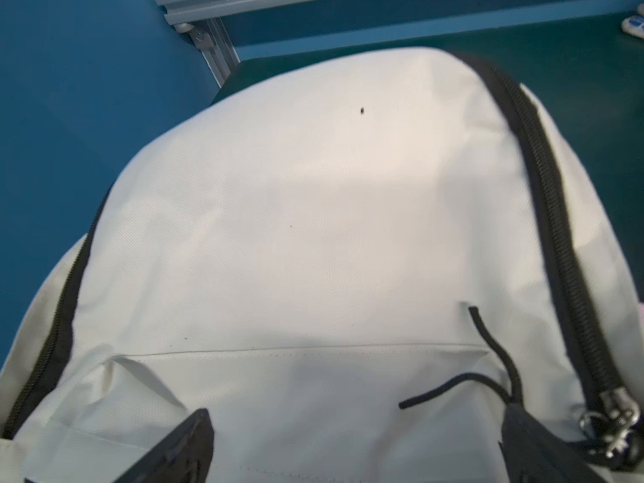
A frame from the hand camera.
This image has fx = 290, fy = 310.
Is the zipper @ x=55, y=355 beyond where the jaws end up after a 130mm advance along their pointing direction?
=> no
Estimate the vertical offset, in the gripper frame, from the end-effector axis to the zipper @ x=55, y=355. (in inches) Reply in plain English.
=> The TCP, moving up or down in the gripper's own frame to center on the zipper @ x=55, y=355, needs to go 2.0in down.
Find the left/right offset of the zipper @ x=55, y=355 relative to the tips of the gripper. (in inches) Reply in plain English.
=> The TCP must translate sideways to align with the zipper @ x=55, y=355, by 7.4in to the left.
